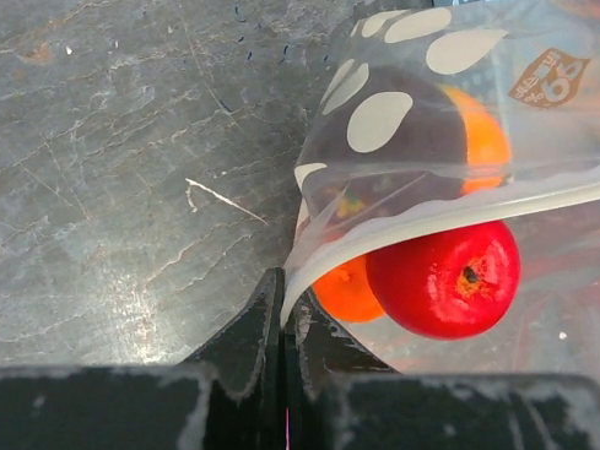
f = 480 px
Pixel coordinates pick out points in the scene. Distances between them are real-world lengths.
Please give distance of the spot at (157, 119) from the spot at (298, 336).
About 28.9 centimetres.
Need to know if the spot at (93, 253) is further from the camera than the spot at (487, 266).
Yep.
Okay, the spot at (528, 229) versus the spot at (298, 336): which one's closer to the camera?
The spot at (298, 336).
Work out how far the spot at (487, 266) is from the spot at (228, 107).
About 23.2 centimetres.
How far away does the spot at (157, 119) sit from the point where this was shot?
About 34.4 centimetres.
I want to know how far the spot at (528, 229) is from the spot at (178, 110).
About 30.1 centimetres.
